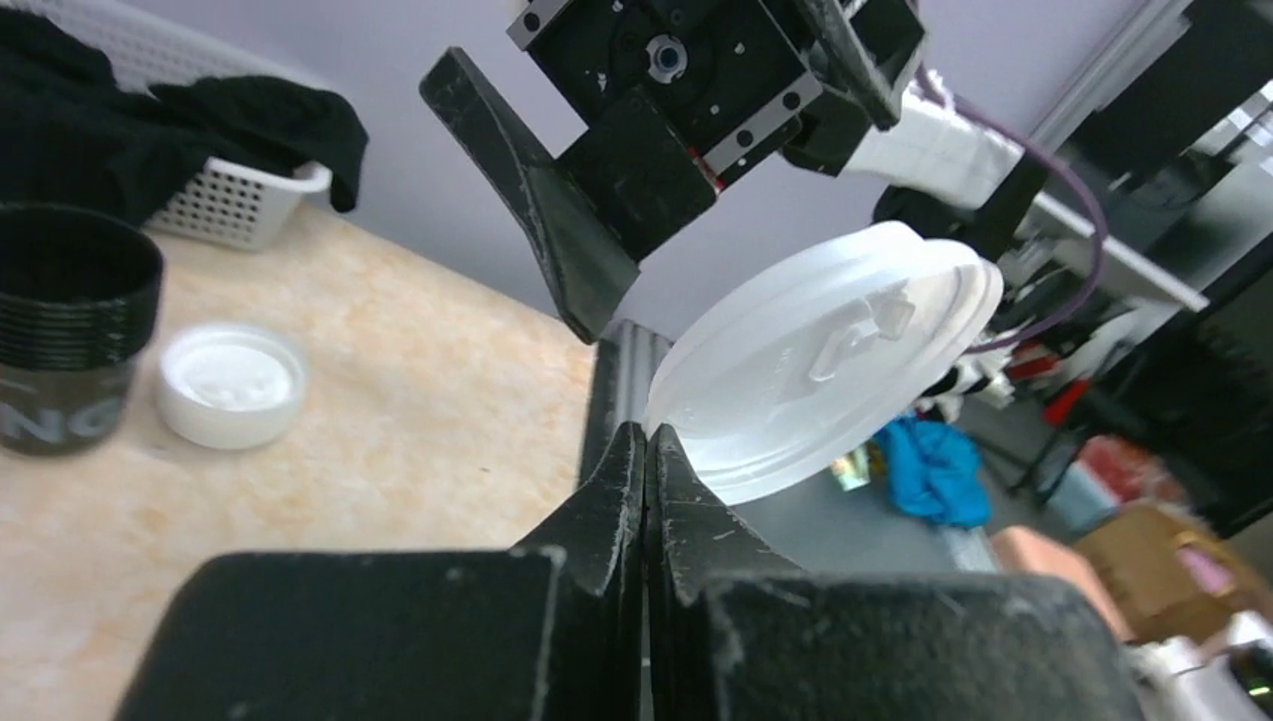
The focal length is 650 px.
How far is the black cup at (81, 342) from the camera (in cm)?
39.9
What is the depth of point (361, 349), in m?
0.60
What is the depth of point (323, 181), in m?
0.59
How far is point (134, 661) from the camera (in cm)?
34.5
